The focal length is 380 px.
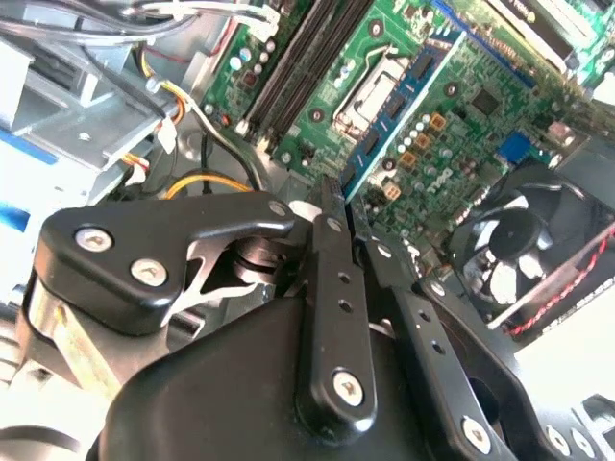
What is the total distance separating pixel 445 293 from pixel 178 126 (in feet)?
0.89

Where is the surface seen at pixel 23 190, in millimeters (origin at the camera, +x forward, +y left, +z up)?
(165, 124, 16)

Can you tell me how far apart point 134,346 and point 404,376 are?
5.6cm

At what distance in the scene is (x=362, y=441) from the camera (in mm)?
65

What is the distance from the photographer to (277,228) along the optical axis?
0.366 ft

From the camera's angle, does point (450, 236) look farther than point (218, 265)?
Yes

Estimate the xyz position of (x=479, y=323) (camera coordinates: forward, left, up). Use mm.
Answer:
(111, -51, -28)

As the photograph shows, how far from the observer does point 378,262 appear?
11.9cm

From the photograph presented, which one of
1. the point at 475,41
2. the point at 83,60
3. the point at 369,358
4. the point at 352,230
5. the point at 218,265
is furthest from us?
the point at 475,41

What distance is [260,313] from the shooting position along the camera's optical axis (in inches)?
3.28

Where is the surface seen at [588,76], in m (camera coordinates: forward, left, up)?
(0.289, -0.217, 0.116)

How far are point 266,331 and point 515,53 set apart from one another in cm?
25.0

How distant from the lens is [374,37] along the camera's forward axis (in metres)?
0.27

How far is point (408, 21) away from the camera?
0.27 meters

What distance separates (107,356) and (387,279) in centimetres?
7.5

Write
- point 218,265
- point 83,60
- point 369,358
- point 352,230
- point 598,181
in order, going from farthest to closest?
1. point 598,181
2. point 83,60
3. point 352,230
4. point 218,265
5. point 369,358

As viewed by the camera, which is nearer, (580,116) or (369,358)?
(369,358)

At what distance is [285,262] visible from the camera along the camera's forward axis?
11.7 centimetres

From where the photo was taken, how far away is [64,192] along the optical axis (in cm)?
17.5

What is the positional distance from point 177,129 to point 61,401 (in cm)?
31.9

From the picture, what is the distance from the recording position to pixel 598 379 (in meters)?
0.49

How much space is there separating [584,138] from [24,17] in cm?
35.4

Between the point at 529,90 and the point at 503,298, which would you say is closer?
the point at 503,298
